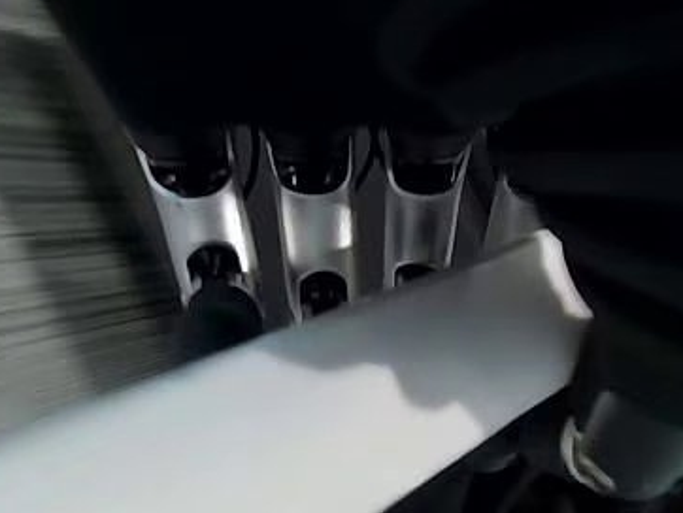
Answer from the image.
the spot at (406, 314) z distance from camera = 0.095m.
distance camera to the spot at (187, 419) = 0.073m.
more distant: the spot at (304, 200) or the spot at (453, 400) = The spot at (304, 200).
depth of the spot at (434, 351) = 0.094m.
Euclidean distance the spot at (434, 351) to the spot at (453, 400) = 0.009m.
